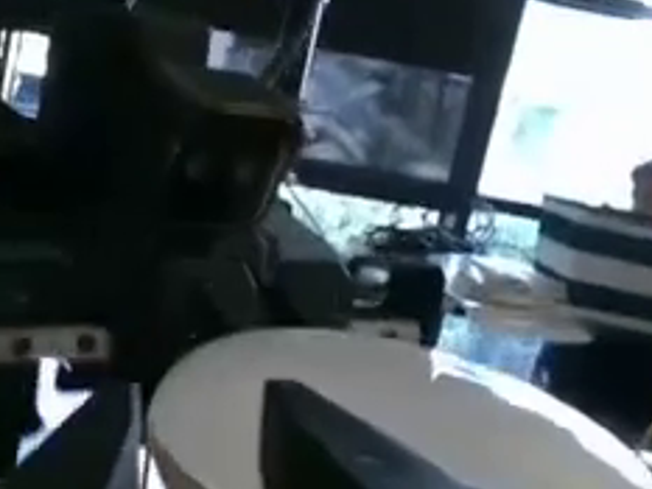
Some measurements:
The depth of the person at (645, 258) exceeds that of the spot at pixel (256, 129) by 183 cm.
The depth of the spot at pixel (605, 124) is 369 cm.
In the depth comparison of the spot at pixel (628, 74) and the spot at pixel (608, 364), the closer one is the spot at pixel (608, 364).
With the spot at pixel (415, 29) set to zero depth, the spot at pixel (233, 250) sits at -311 cm.
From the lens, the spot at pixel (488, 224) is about 358 cm away.
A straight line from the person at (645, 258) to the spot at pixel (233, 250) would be 196 cm long.
